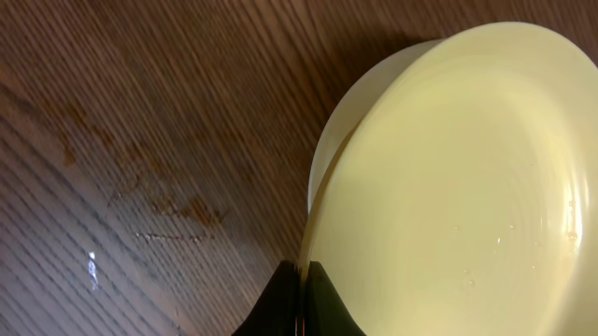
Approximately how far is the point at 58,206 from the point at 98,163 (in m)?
0.033

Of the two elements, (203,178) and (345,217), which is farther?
(203,178)

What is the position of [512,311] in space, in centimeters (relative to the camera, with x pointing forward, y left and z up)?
(11.2, -7.9, -5.3)

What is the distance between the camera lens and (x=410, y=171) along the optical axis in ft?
0.310

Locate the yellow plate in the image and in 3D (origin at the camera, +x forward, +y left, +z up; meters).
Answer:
(458, 188), at (0.099, -0.052, -0.006)

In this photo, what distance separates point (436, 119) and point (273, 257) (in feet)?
0.449

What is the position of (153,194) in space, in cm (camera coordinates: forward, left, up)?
(17.6, 8.6, -1.5)

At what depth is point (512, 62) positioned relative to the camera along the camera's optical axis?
0.297 ft

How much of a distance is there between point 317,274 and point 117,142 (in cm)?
14.6

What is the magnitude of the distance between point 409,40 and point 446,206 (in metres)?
0.135

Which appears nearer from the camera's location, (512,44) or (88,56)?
(512,44)

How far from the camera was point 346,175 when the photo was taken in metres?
0.089

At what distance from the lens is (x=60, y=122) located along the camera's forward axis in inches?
6.45

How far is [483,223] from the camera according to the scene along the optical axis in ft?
0.340

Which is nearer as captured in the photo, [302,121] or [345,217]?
[345,217]

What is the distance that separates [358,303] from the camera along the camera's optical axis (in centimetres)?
10.4

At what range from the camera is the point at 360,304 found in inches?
4.09

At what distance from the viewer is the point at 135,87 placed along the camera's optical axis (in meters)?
0.168
